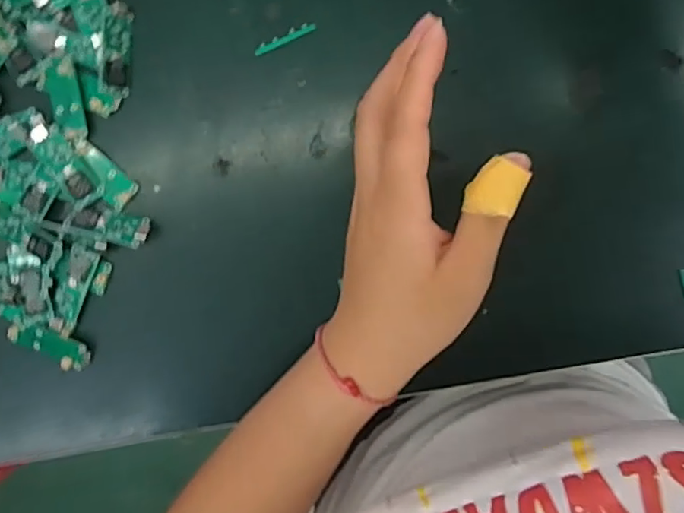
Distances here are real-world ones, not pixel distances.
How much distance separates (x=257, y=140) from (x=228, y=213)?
47 millimetres

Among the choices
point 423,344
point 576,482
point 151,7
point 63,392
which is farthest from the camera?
point 63,392

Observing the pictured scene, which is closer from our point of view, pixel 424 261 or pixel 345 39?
pixel 424 261

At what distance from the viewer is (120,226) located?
319 millimetres

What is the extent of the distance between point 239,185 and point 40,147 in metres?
0.12

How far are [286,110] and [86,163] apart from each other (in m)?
0.12

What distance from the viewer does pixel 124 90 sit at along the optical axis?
31.1 cm

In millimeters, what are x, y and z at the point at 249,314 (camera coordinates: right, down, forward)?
(-58, 34, 343)

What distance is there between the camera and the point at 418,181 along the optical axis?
0.22 m

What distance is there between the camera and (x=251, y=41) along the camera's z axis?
0.31m

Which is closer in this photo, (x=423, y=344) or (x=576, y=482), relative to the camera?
(x=576, y=482)

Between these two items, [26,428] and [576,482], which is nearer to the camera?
[576,482]

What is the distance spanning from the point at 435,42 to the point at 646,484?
7.08 inches

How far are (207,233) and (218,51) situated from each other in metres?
0.11

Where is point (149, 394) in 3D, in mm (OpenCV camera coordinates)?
(-122, 86, 351)

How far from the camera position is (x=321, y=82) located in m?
0.32

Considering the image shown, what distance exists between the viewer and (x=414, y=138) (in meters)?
0.22

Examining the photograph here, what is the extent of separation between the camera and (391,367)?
0.26 metres

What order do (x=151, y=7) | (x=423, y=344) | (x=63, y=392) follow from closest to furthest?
(x=423, y=344), (x=151, y=7), (x=63, y=392)

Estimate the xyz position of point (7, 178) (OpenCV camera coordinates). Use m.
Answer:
(-0.200, -0.047, 0.316)

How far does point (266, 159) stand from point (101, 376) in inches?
6.72

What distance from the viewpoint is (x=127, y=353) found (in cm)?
34.7

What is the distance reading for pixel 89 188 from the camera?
31.8 centimetres
